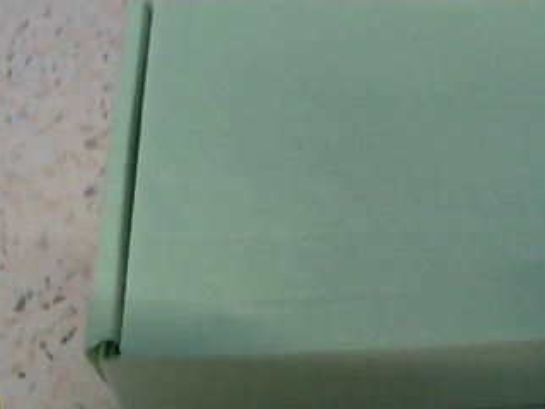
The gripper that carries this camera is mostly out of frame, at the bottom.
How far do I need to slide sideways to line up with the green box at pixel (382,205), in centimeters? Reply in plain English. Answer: The off-center distance of the green box at pixel (382,205) from the gripper centerline is 1.4 centimetres to the right.
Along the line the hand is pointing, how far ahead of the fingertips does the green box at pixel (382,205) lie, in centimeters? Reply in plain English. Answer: The fingertips would come level with the green box at pixel (382,205) after a forward move of 6.0 centimetres.
